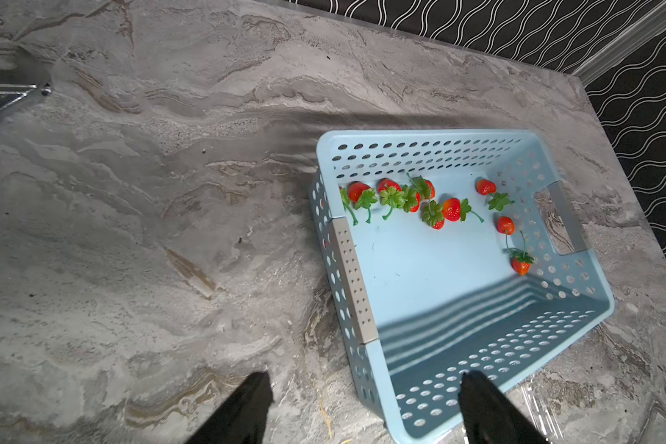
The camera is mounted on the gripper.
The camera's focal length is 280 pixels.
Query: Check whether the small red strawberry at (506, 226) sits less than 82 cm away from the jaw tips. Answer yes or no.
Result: yes
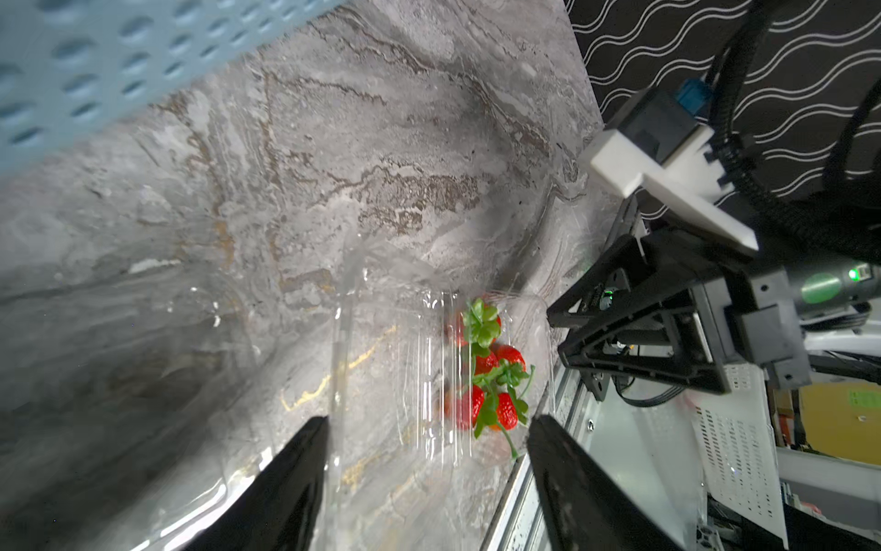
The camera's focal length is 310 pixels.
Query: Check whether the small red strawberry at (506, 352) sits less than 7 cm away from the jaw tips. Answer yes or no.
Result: no
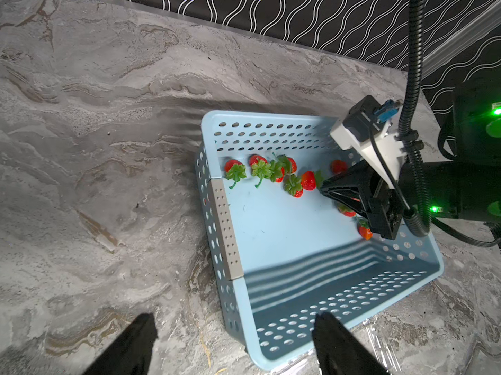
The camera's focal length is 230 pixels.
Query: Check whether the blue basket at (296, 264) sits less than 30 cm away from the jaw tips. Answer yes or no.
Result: yes
